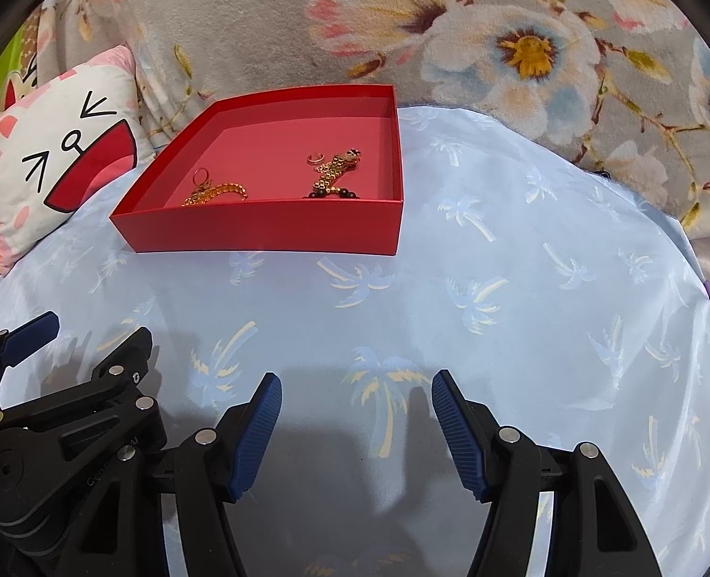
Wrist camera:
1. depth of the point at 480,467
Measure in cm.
6.3 cm
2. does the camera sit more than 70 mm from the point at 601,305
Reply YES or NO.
YES
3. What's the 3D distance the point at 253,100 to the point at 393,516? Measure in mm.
438 mm
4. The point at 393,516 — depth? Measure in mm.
92 mm
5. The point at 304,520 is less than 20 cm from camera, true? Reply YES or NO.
YES
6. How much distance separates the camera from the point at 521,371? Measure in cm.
13.7 cm
